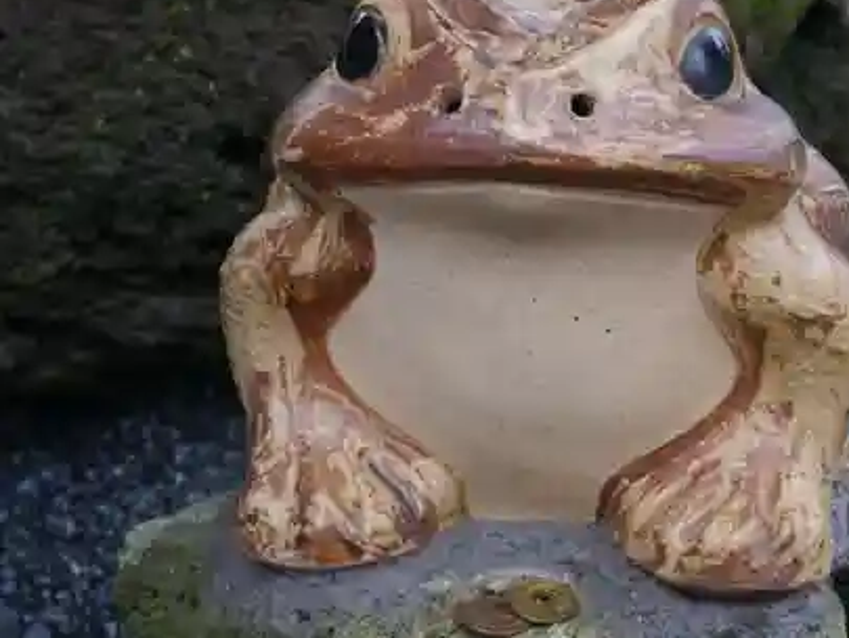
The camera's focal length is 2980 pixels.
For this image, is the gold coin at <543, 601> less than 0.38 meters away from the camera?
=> No
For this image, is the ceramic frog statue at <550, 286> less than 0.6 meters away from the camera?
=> No
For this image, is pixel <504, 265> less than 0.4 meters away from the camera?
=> No
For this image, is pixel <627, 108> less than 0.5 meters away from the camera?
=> No
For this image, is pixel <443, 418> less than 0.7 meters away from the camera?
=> No
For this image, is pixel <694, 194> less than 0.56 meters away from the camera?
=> No
